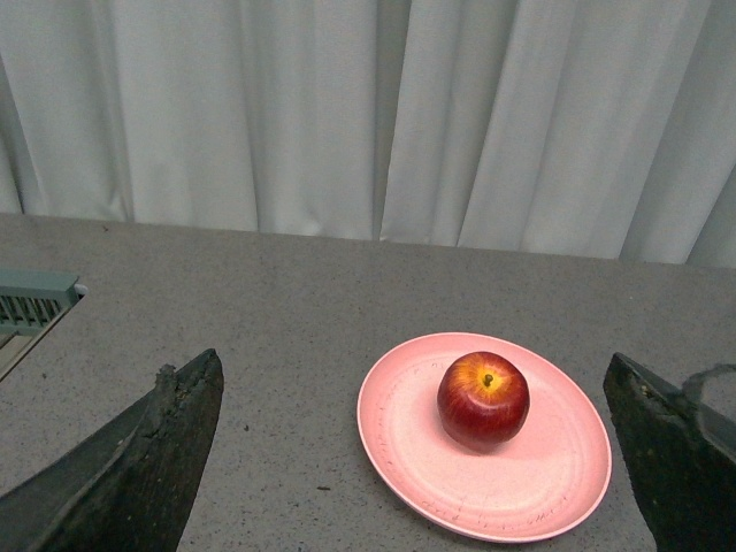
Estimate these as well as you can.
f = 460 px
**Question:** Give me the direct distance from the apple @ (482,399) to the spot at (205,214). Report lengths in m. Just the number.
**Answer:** 0.558

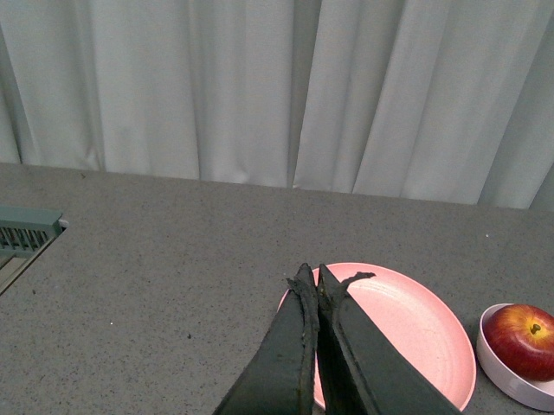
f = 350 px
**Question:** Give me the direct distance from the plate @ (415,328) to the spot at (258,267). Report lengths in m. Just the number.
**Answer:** 0.231

